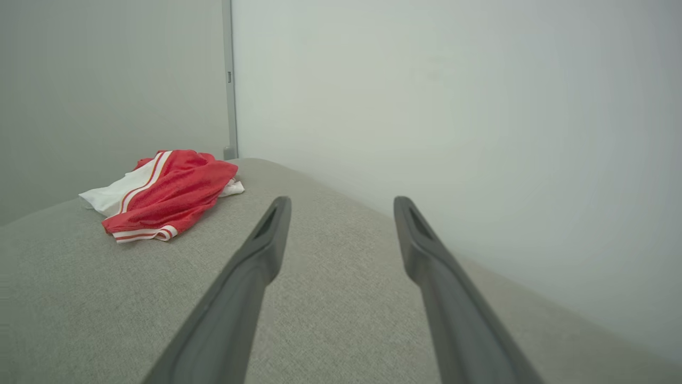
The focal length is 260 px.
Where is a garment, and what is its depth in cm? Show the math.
Position in the image: (152, 204)
Edges: (104, 228), (223, 161)
Size in the image = sqrt((223 - 104)^2 + (228 - 161)^2) = 137 px
True size: about 19.3 cm
Distance = focal length * true size / size in the image = 260 * 19.3 / 137 = 36.6 cm
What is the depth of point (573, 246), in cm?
44.4
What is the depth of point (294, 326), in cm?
26.0
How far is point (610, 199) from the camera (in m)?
0.40
